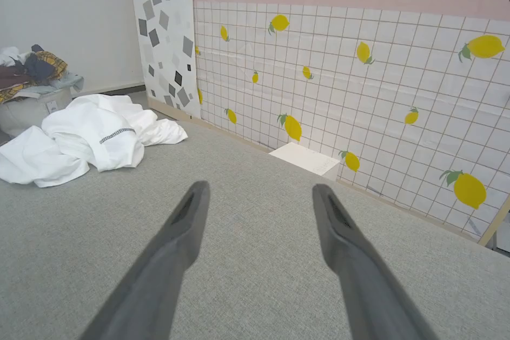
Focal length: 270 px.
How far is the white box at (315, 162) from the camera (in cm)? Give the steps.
Physical span ≈ 23.4 cm
Opposite edges: (278, 148), (337, 171)
Apparent span = √((337 − 278)² + (171 − 148)²) = 63 px
Distance = focal length × physical span ÷ apparent span = 270 × 23.4 ÷ 63 = 100.3 cm
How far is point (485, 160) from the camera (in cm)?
66.8
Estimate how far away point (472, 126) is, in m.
0.66
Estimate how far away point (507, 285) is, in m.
0.27
